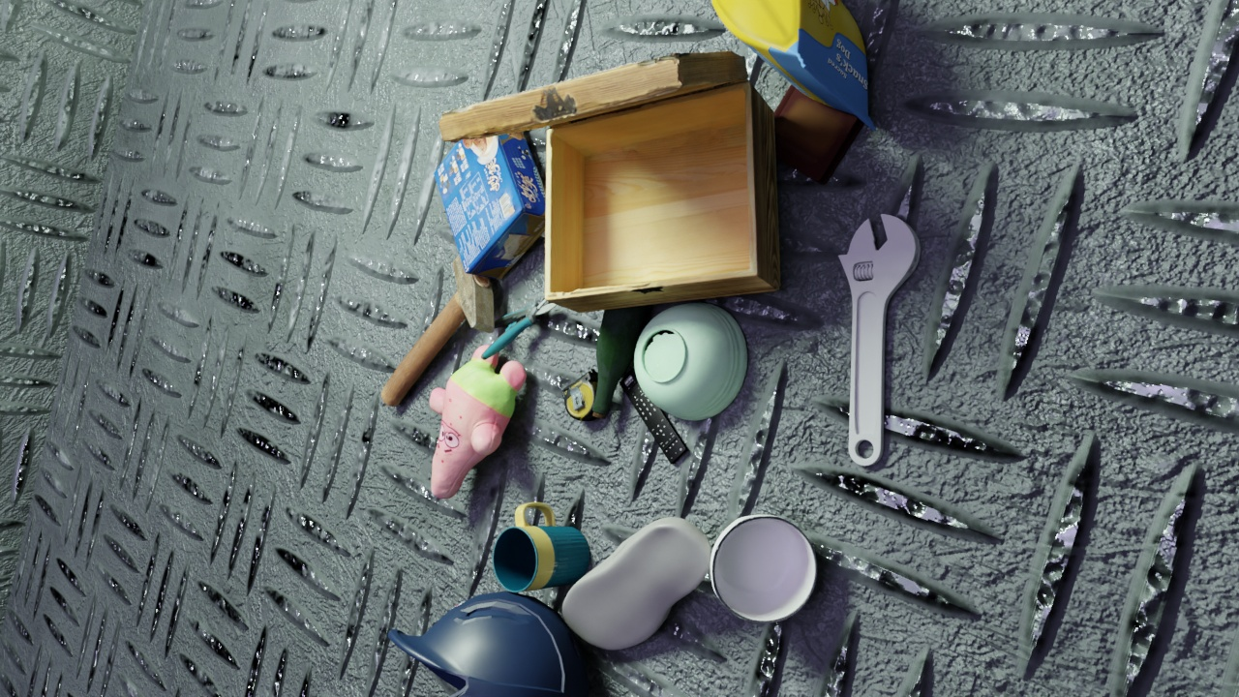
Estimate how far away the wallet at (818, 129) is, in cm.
105.3
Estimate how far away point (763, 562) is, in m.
0.942
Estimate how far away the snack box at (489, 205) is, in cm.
134.6
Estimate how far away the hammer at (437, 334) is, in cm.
141.5
